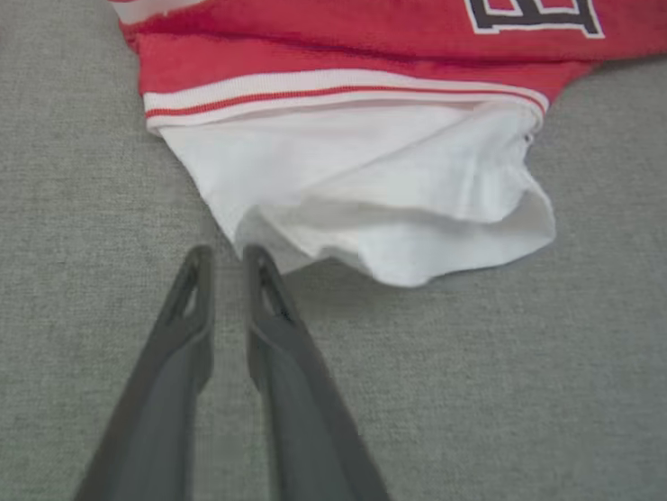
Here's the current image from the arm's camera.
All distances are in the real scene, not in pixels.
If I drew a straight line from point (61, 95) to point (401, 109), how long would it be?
About 14.4 centimeters apart.
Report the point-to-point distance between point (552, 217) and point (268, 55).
The distance is about 12.4 centimeters.
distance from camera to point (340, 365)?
That's 15.0 centimeters.
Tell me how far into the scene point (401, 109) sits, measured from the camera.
About 17.9 centimeters.
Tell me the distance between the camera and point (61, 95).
Around 17.0 centimeters.
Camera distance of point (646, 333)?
I'd estimate 17.6 centimeters.
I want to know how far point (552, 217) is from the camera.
It's 17.2 centimeters away.
